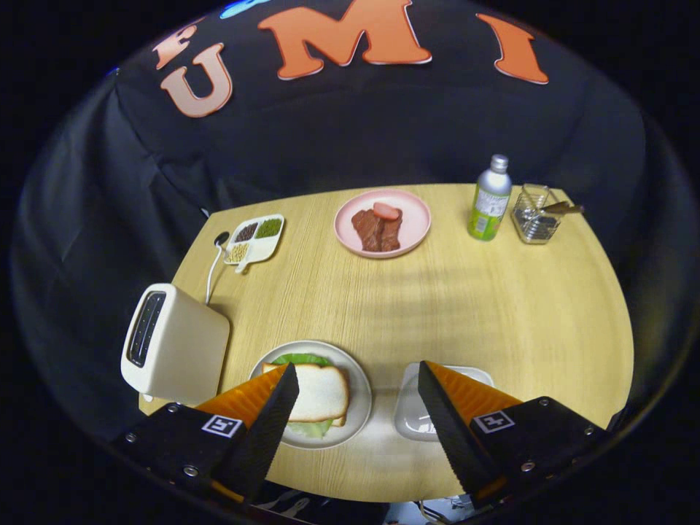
Does point column 386, row 442 lie farther from the camera than the green bottle @ column 489, row 200? (yes/no)
No

I want to know how far the green bottle @ column 489, row 200 is from the leafy greens @ column 301, row 359. Answer in centimetres. Digits only.
41.6

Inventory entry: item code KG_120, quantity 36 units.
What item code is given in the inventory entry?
The item code is KG_120.

Let me know how far beyond point column 442, row 379 the pink plate @ column 416, row 219 sits along the viewing direction. Answer in centimetres. Digits only.
38.4

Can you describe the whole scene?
A light wooden table holds a white toaster, a sandwich with lettuce on a plate, a pink plate of meat-like food, a divided dish, a bottle and a wire holder. Two black and orange gripper jaws reach in from the bottom of the view. Dark fabric hangs behind the table with large orange and pale letters on it.

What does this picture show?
It shows a robot gripper's view of a wooden table set with food, dishes, a toaster and a bottle in front of a dark backdrop.

Where along the depth axis is the round wooden table @ column 467, row 306, counting from the camera? Answer in centimetres. Digits only.
35.0

